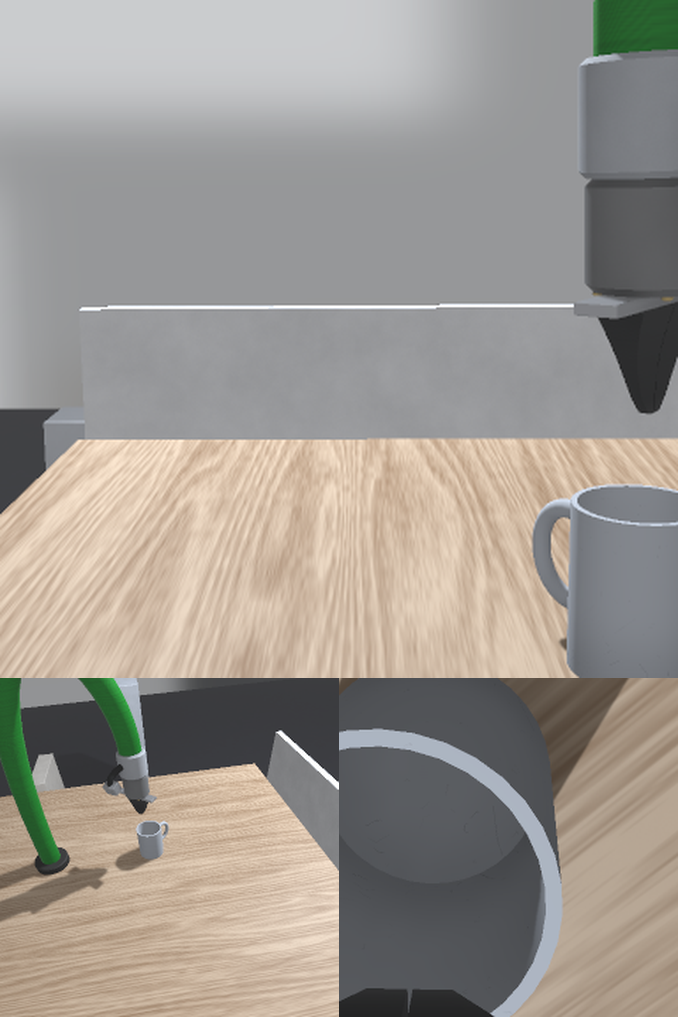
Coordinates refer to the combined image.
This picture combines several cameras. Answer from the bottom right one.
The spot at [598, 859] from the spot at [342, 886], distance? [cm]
I'd say 7 centimeters.

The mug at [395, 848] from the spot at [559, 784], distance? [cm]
I'd say 5 centimeters.

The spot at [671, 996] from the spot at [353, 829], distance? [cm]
I'd say 11 centimeters.

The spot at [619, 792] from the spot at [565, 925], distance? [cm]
I'd say 4 centimeters.

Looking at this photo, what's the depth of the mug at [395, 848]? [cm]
Around 24 centimeters.

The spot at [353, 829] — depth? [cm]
Roughly 24 centimeters from the viewpoint.

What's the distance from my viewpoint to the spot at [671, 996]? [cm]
That's 26 centimeters.

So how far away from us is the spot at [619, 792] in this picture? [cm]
It's 24 centimeters away.

